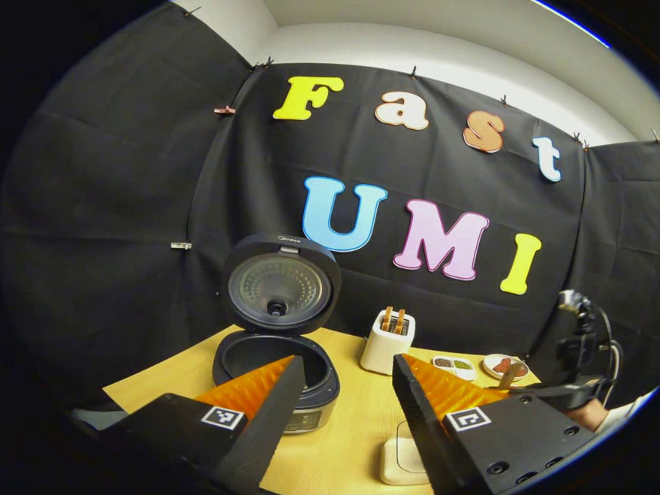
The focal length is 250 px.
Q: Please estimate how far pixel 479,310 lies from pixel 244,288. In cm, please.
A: Best guess: 91.3 cm.
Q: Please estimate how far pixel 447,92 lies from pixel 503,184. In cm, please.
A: Best guess: 58.0 cm.
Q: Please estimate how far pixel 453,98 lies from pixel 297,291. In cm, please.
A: Best guess: 115.4 cm.
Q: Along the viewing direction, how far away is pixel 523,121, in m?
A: I'd say 0.726 m.
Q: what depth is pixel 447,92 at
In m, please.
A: Estimated at 0.832 m.
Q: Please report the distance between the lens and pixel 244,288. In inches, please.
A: Its depth is about 18.0 in.
